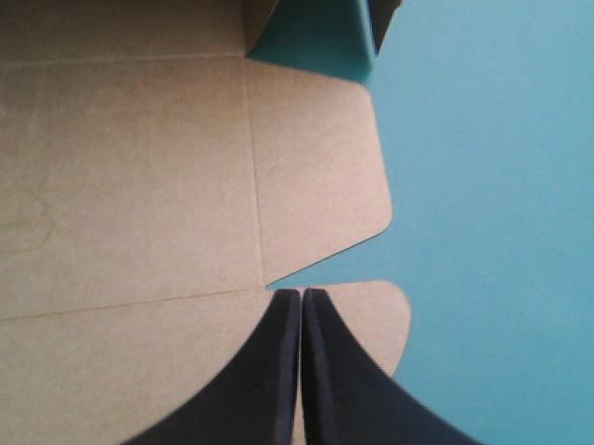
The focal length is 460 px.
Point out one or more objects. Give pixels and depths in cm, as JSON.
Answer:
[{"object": "flat board", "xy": [140, 185], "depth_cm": 30.8}]

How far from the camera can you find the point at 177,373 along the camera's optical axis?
0.275m

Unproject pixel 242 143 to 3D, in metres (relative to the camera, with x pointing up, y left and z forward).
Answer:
(0.041, 0.038, 0.324)

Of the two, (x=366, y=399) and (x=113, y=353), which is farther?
(x=113, y=353)

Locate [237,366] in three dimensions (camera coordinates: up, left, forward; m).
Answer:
(-0.029, 0.010, 0.081)

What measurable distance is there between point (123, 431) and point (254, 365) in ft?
0.740

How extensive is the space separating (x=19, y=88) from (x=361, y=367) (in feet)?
1.093

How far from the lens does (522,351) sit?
0.293 meters

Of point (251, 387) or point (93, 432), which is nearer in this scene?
point (251, 387)

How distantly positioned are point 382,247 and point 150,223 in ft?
0.505

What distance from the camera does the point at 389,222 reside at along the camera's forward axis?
31.2 centimetres

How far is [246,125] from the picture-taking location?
1.075 feet

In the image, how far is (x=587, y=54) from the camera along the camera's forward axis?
0.370 meters

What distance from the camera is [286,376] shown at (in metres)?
0.079

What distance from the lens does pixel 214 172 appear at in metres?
0.317

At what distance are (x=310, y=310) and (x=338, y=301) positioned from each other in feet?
0.641

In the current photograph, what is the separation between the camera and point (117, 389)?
10.57 inches
